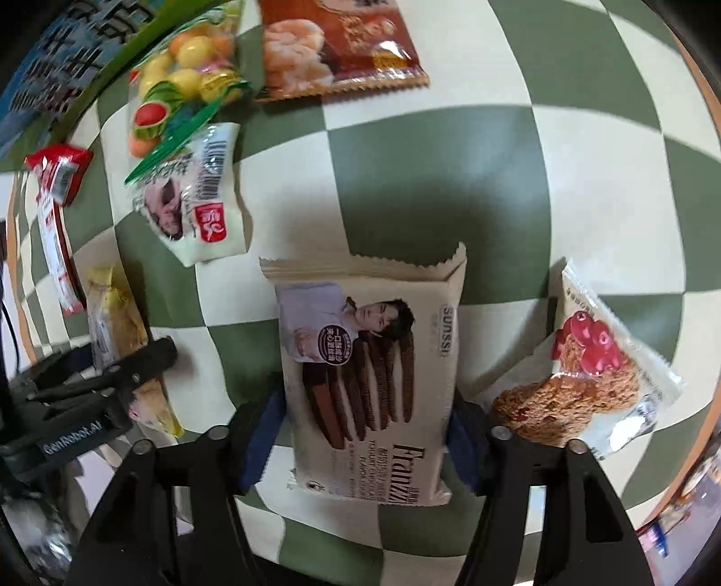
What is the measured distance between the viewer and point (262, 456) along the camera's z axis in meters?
0.076

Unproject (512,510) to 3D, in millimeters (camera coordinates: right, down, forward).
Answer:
(33, 44, 40)

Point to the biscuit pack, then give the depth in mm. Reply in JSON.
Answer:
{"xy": [371, 379], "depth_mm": 86}

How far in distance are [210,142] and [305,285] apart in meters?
0.078

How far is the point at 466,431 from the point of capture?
7.3 cm

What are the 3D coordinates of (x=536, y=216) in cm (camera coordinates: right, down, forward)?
(6.0, -3.0, 7.8)

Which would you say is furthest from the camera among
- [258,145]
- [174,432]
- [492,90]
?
[174,432]

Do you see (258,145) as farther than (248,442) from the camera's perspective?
Yes

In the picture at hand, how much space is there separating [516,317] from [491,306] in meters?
0.011

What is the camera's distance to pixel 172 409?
0.158 m

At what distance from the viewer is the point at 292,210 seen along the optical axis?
0.323 feet

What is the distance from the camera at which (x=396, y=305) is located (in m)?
0.082

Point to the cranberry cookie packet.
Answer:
(595, 365)

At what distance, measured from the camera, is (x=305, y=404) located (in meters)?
0.094

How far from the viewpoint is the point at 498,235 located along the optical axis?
0.273ft

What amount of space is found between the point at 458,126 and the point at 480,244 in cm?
4.2

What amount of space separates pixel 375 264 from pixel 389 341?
2.6 cm

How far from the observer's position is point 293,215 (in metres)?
0.099

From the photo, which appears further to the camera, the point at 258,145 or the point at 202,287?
the point at 202,287
